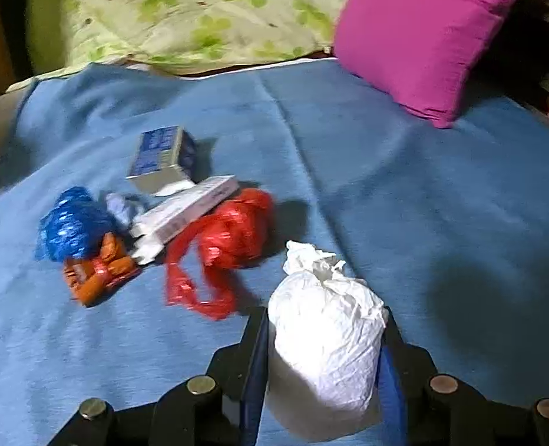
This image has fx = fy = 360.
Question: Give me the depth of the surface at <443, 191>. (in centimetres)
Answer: I'd estimate 37.1 cm.

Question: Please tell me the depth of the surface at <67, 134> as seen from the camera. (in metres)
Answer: Depth: 0.551 m.

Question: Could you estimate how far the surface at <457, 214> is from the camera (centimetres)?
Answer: 34.2 cm, roughly.

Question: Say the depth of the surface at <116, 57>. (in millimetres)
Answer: Roughly 648 mm.

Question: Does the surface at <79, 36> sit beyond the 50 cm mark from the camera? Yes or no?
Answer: Yes.

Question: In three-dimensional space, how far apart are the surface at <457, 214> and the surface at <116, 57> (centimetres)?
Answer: 69.5 cm

